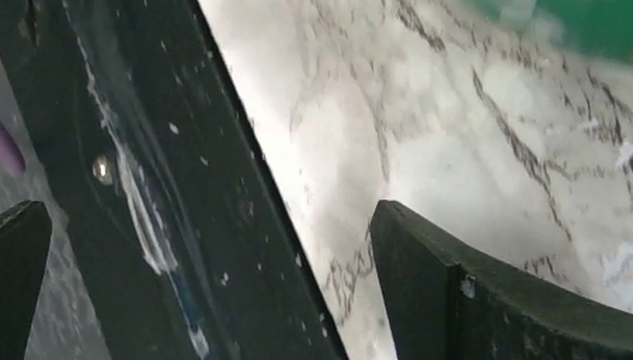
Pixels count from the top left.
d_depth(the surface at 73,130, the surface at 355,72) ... 78 millimeters
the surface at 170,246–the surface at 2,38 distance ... 141 millimeters
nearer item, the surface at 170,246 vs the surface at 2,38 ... The surface at 170,246
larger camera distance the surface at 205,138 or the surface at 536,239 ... The surface at 205,138
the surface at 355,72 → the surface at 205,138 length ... 67 millimeters
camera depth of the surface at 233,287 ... 228 millimeters
